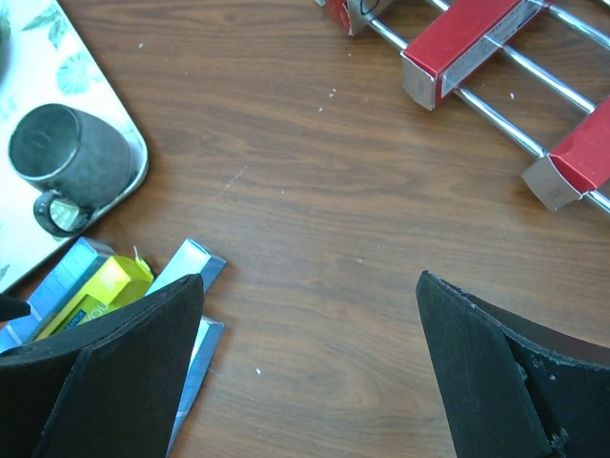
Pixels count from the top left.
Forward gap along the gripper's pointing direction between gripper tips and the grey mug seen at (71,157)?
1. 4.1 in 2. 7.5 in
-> 2. 7.5 in
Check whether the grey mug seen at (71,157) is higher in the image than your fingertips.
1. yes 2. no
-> 1. yes
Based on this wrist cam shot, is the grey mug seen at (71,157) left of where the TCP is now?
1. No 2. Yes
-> 2. Yes
